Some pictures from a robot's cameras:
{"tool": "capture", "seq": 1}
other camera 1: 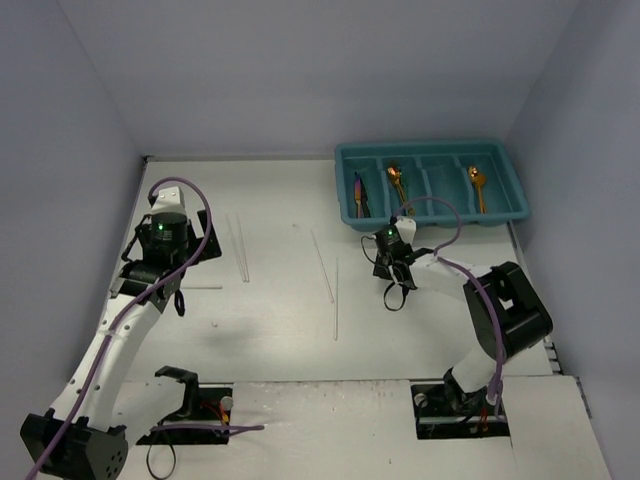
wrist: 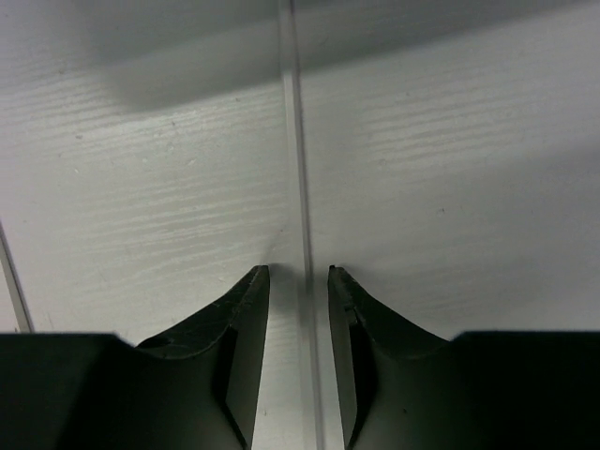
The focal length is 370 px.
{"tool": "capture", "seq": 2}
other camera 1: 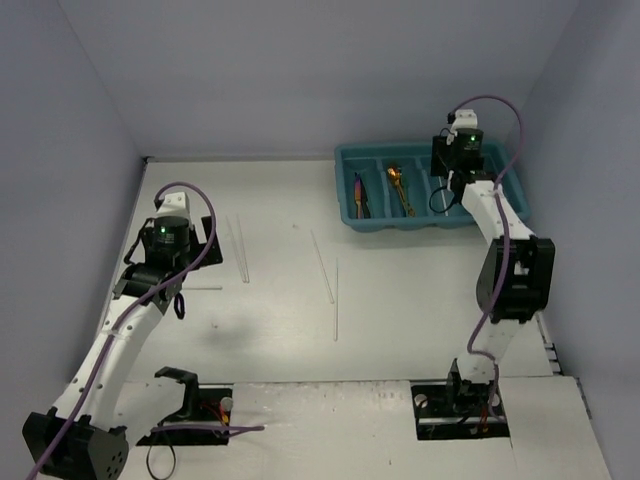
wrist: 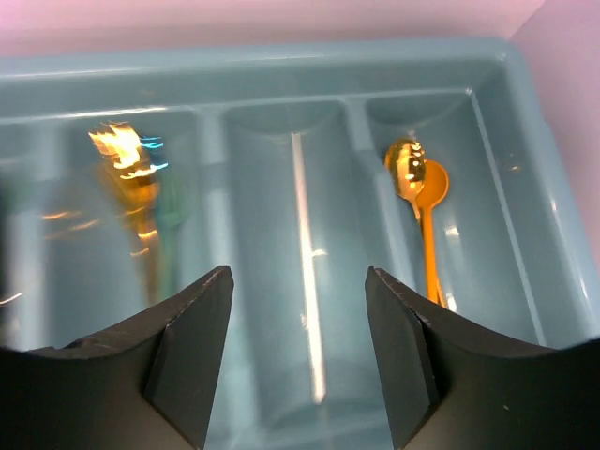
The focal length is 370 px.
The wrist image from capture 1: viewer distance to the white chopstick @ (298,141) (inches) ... 5.5
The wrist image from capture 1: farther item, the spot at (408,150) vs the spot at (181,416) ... spot at (408,150)
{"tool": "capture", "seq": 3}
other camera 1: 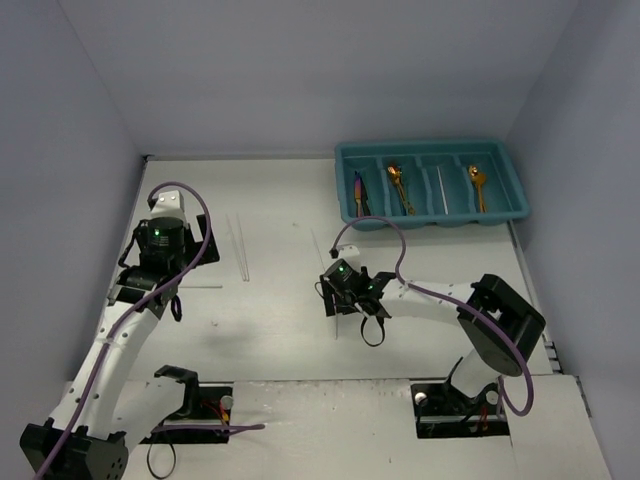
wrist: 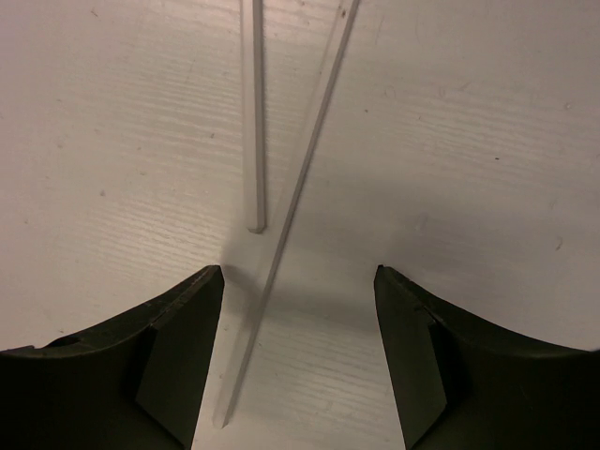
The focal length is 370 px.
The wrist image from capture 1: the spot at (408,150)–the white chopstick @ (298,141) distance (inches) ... 1.6
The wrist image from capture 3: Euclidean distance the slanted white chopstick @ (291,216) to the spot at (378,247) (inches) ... 1.4
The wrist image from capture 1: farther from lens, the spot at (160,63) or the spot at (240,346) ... spot at (160,63)
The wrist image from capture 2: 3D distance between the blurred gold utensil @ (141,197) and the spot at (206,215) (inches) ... 3.2
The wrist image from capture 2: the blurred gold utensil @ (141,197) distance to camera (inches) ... 12.0
